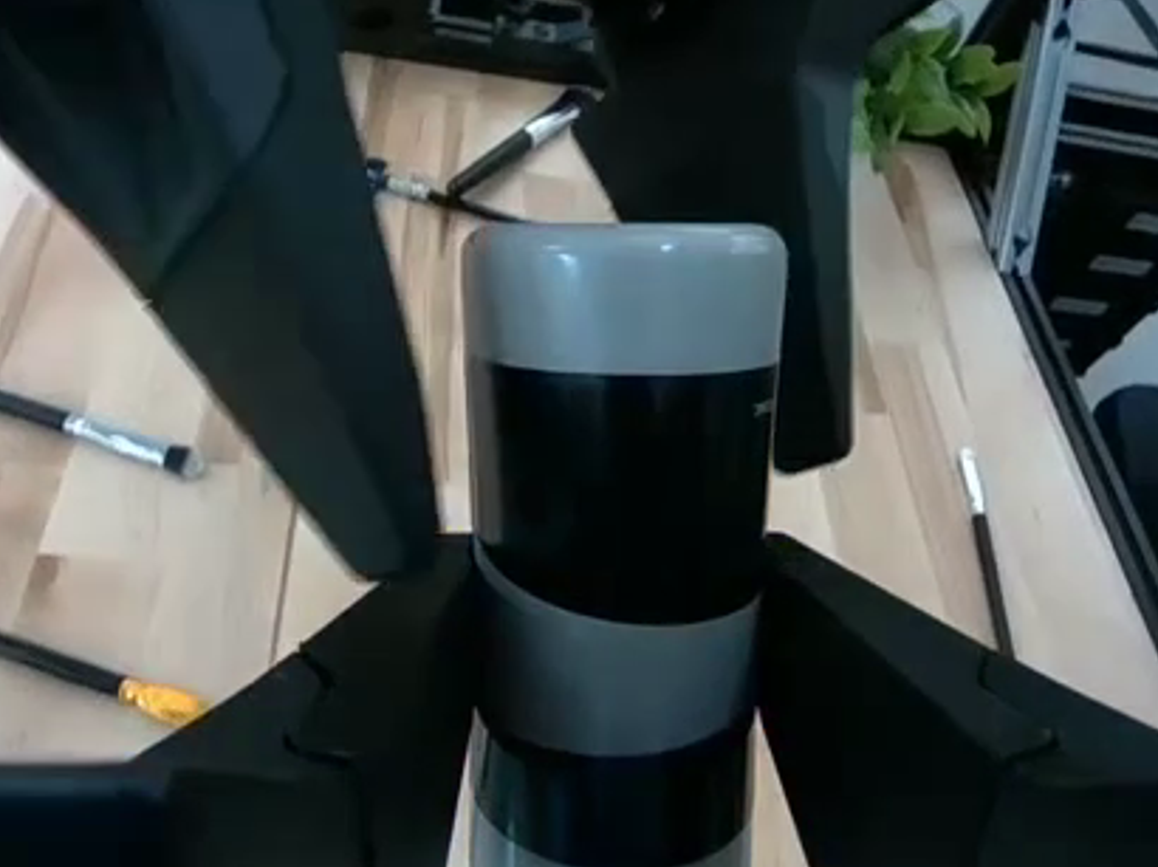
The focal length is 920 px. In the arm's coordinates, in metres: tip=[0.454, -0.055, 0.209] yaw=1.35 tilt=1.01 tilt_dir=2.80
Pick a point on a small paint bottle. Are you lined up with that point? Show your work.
Small paint bottle: at (631, 543)
Where the gripper would land if lowered vertically: (617, 569)
Gap right in the picture ≈ -0.006 m
Gap up in the picture ≈ -0.011 m (measured parallel to the ground, though from here the point appears above the landing spot)
Picture right, in the arm's axes = (cos(yaw), sin(yaw)) = (cos(1.35), sin(1.35)) = (0.219, 0.976)
Picture up, in the arm's axes = (-sin(yaw), cos(yaw)) = (-0.976, 0.219)
Move = gap right * picture right + gap up * picture up = -0.006 * (0.219, 0.976) + (-0.011) * (-0.976, 0.219) = (0.009, -0.008) m
Goal = tip + move = (0.454, -0.055) + (0.009, -0.008) = (0.463, -0.063) m
Distance to move = sqrt(0.009^2 + (-0.008)^2) = 0.012 m
Lined up (within 0.02 m)? 0.012 < 0.02, so yes
